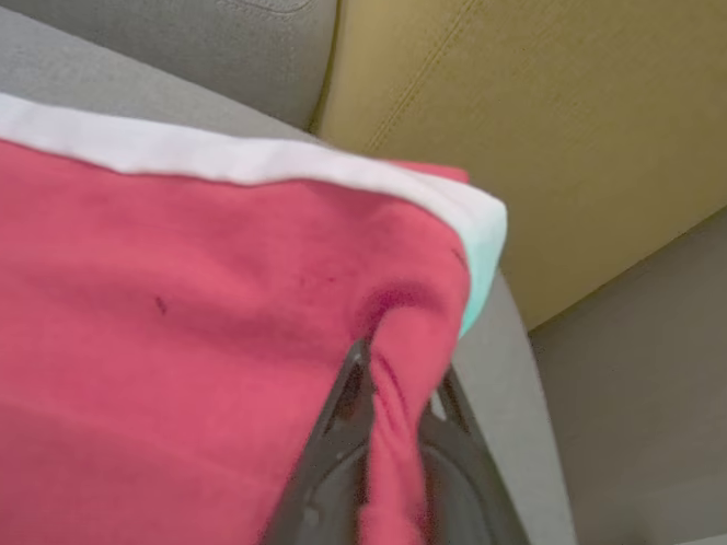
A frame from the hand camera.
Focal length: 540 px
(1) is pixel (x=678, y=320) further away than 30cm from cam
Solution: Yes.
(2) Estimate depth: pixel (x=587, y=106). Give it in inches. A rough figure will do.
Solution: 13in.
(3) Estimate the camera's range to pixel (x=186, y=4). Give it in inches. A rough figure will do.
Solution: 15in.
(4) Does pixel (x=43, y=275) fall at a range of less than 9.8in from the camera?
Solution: Yes.
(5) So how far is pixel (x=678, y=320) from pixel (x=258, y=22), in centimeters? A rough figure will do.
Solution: 43cm.
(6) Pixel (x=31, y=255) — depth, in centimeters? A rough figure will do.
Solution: 18cm.
